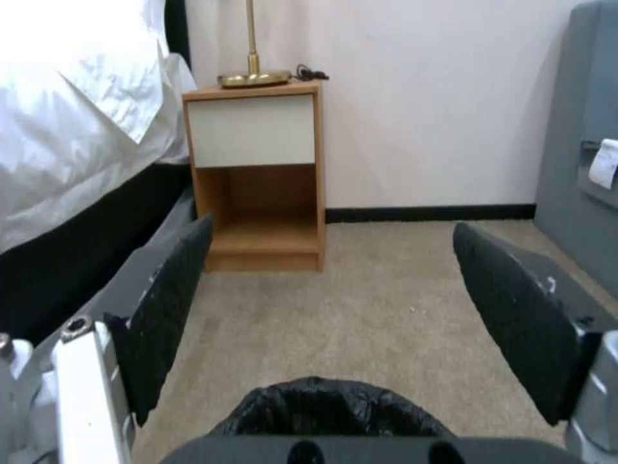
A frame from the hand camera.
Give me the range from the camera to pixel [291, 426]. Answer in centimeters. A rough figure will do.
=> 31 centimeters
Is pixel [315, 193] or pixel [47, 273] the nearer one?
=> Pixel [47, 273]
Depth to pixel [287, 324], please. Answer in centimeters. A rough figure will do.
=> 83 centimeters
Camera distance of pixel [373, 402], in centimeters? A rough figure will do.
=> 30 centimeters
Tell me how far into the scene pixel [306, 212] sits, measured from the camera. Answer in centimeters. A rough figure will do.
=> 122 centimeters
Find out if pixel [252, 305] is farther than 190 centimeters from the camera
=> Nope
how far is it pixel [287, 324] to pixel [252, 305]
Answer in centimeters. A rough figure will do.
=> 13 centimeters
